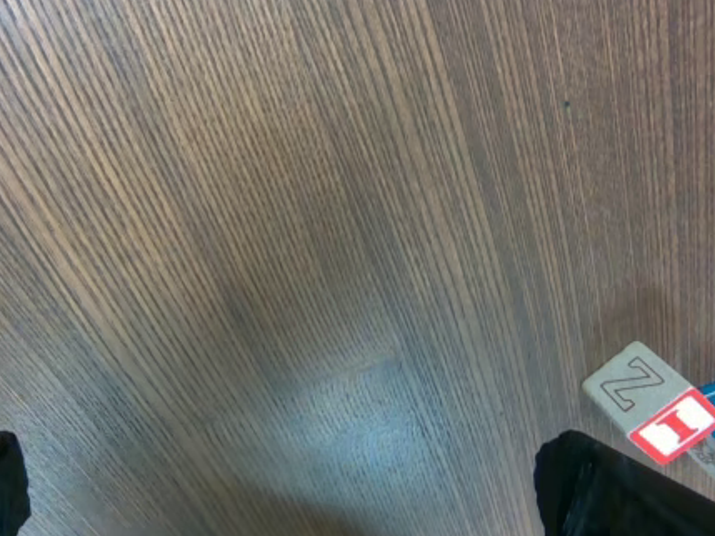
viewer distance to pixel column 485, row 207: 18.8cm
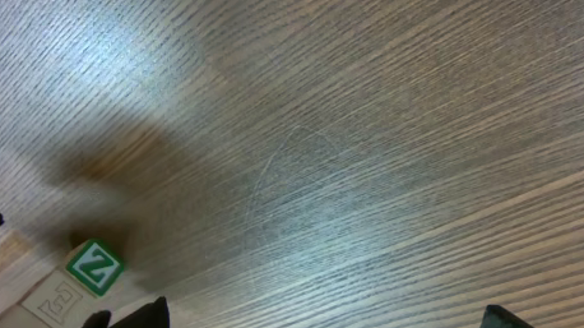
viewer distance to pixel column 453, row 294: 22.7cm
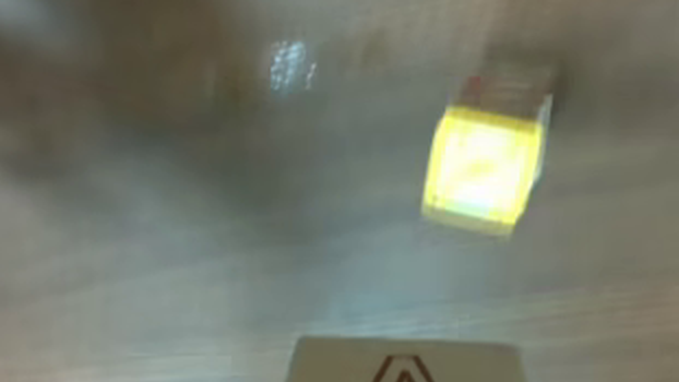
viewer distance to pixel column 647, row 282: 30.1cm
